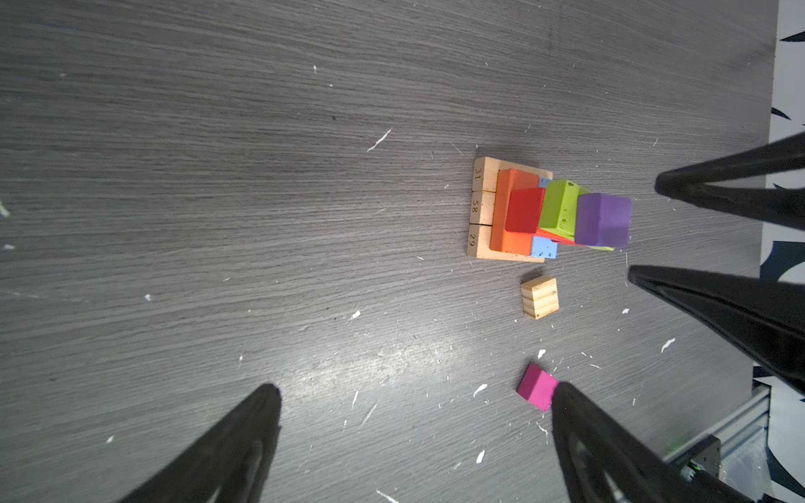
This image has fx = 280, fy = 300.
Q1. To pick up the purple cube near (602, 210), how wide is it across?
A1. 1.3 in, roughly.

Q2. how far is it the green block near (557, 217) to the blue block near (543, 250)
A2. Close to 2.5 in.

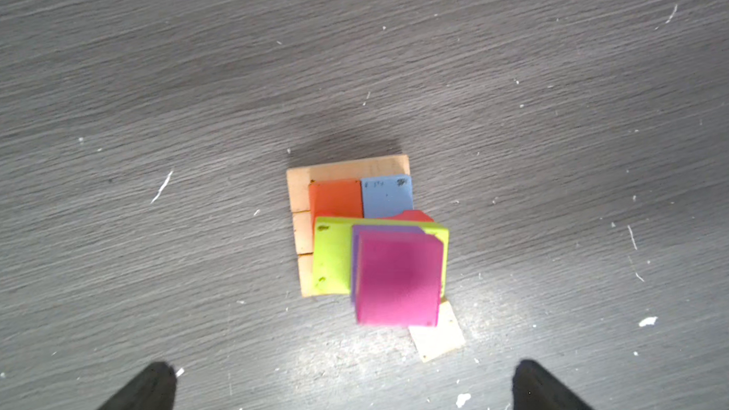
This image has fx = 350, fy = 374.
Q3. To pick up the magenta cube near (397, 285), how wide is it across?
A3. 1.2 in, roughly.

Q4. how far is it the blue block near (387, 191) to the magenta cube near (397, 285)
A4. Close to 3.1 in.

